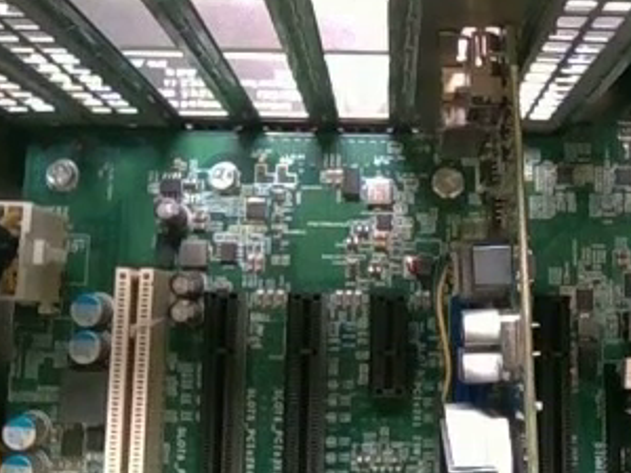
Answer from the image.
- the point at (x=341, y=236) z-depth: 21.6 centimeters
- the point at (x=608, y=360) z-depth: 20.5 centimeters
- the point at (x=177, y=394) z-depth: 21.4 centimeters
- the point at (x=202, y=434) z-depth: 21.2 centimeters
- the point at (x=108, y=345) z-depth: 21.4 centimeters
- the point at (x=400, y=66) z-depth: 16.9 centimeters
